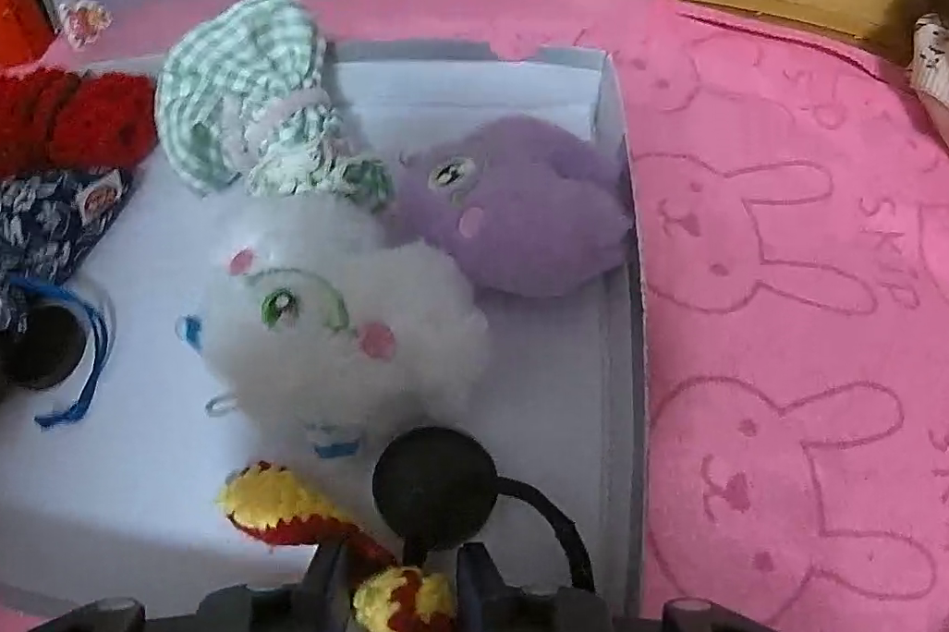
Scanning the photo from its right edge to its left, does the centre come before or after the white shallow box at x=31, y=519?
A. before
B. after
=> A
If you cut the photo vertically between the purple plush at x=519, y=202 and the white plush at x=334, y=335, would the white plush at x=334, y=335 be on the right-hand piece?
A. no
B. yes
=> A
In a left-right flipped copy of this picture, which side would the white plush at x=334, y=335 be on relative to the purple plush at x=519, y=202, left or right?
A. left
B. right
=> B
